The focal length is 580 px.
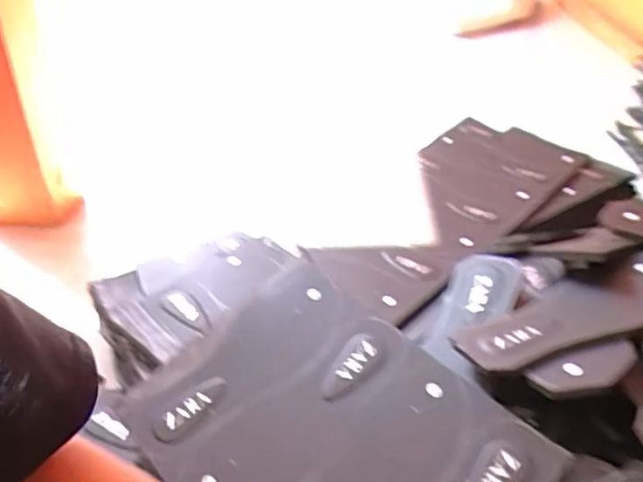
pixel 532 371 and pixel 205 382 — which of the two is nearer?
pixel 532 371

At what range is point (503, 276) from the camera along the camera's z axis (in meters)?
0.631

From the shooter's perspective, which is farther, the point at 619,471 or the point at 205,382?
the point at 205,382

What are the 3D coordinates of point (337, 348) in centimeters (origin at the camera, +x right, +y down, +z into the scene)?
(1.7, 11.0, 58.9)

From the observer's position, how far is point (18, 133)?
0.944 m

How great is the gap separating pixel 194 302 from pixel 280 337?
0.522 feet

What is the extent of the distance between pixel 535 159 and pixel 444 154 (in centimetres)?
16.1

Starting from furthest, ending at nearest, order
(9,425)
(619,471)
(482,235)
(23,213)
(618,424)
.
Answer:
1. (23,213)
2. (482,235)
3. (618,424)
4. (619,471)
5. (9,425)

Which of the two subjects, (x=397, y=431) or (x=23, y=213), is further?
(x=23, y=213)

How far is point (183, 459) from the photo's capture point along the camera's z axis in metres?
0.538

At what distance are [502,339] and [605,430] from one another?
0.123m

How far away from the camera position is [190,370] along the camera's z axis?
1.962ft

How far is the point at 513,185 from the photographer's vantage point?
949mm

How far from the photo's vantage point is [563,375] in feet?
1.664

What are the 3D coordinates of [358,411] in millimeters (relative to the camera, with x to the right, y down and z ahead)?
(35, 162, 549)

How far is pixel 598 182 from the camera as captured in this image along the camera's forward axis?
942 mm

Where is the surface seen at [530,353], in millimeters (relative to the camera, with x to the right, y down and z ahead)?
(192, 103, 530)

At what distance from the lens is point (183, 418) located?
56.5cm

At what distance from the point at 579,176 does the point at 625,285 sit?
395mm

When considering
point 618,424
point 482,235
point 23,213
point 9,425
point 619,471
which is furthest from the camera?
point 23,213

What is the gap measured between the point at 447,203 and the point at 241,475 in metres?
0.506

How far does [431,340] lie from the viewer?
0.620 m

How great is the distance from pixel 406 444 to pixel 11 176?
823mm
